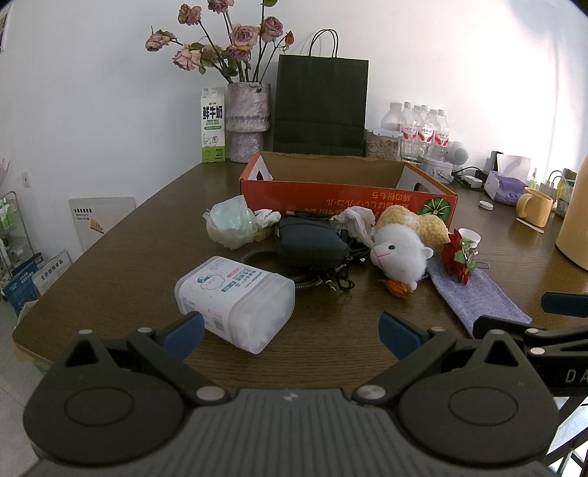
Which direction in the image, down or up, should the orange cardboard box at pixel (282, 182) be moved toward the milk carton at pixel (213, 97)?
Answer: Up.
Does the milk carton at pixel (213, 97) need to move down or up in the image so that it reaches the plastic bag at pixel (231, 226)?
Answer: Down.
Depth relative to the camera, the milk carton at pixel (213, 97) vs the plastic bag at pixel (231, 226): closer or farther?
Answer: Farther.
